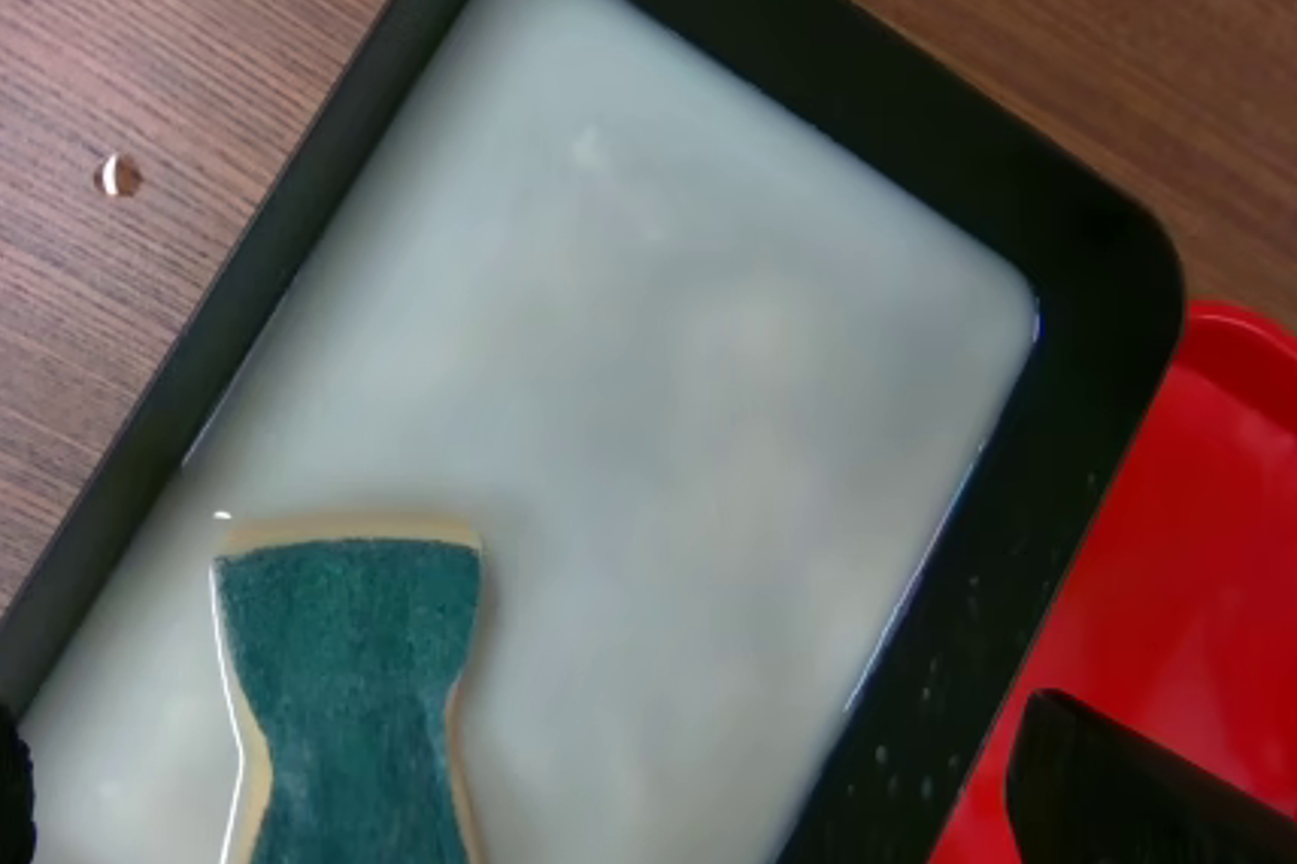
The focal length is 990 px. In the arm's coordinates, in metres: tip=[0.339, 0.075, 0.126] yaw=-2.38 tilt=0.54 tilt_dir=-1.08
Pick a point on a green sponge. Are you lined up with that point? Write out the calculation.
Green sponge: pixel (346, 595)
Where the gripper would land: (431, 600)
Gap right in the image ≈ -0.016 m
Gap up in the image ≈ 0.002 m
Image right, in the arm's axes = (cos(yaw), sin(yaw)) = (cos(-2.38), sin(-2.38)) = (-0.724, -0.690)
Image up, in the arm's axes = (-sin(yaw), cos(yaw)) = (0.690, -0.724)
Move = gap right × image right + gap up × image up = -0.016 × (-0.724, -0.690) + 0.002 × (0.690, -0.724) = (0.013, 0.010) m
Target = tip + move = (0.339, 0.075) + (0.013, 0.010) = (0.352, 0.085) m
Length of the move = √(0.013² + 0.010²) = 0.016 m
Lined up (within 0.02 m)? 0.016 < 0.02, so yes
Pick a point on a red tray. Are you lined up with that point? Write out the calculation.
Red tray: pixel (1268, 613)
Where the gripper would land: (431, 600)
Gap right in the image ≈ 0.232 m
Gap up in the image ≈ -0.012 m
Image right, in the arm's axes = (cos(yaw), sin(yaw)) = (cos(-2.38), sin(-2.38)) = (-0.724, -0.690)
Image up, in the arm's axes = (-sin(yaw), cos(yaw)) = (0.690, -0.724)
Move = gap right × image right + gap up × image up = 0.232 × (-0.724, -0.690) + (-0.012) × (0.690, -0.724) = (-0.176, -0.151) m
Target = tip + move = (0.339, 0.075) + (-0.176, -0.151) = (0.163, -0.076) m
Length of the move = √((-0.176)² + (-0.151)²) = 0.232 m
Lined up (within 0.02 m)? 0.232 ≥ 0.02, so no
